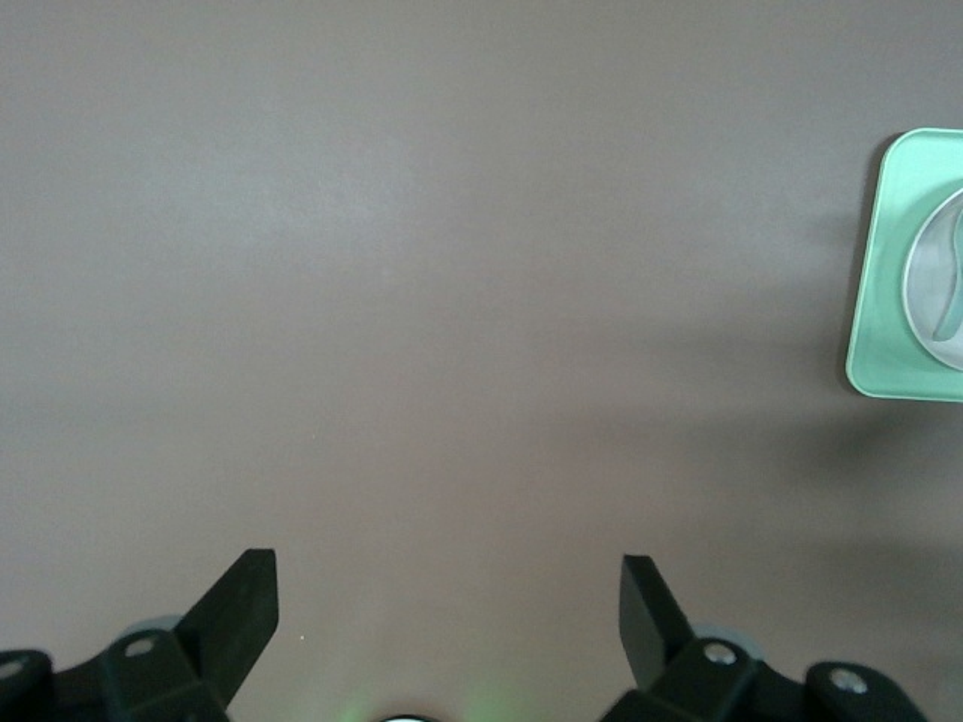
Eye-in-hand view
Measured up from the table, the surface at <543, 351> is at 0.000 m.
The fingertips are 0.451 m off the table.
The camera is 0.602 m above the table.
